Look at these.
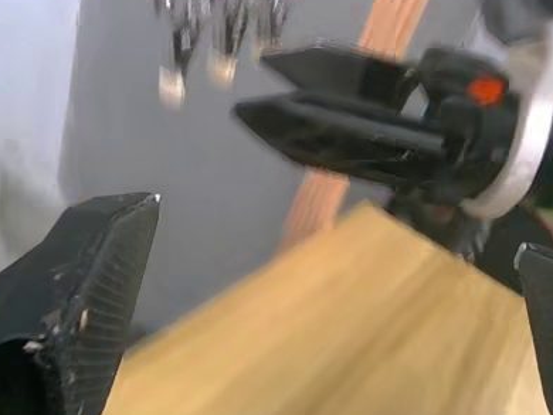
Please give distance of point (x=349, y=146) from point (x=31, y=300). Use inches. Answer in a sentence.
The direct distance between point (x=349, y=146) and point (x=31, y=300) works out to 6.1 in.
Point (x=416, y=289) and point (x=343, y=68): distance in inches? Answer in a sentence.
The segment joining point (x=416, y=289) and point (x=343, y=68) has a length of 13.2 in.
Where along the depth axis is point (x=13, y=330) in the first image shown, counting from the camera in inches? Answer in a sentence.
From the lens, point (x=13, y=330) in the first image shown is about 2.4 in away.
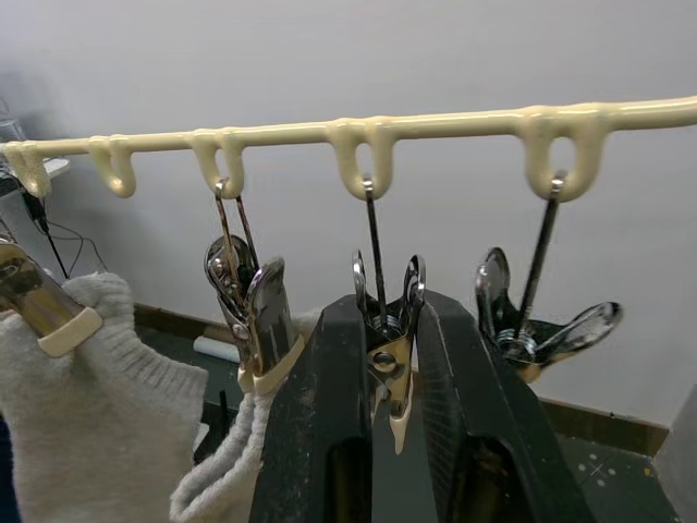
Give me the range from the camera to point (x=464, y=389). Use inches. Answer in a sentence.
Relative to the camera, point (x=464, y=389) sits at a depth of 2.6 in.
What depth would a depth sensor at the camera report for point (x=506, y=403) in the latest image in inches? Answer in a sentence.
Relative to the camera, point (x=506, y=403) in the latest image sits at a depth of 2.6 in.
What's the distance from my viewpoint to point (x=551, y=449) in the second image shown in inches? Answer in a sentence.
Seen from the camera, point (x=551, y=449) in the second image shown lies at a depth of 2.4 in.
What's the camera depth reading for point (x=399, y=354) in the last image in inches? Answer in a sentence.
Point (x=399, y=354) in the last image has a depth from the camera of 4.2 in.
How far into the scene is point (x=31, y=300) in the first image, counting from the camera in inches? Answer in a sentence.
The range from the camera to point (x=31, y=300) in the first image is 2.6 in.
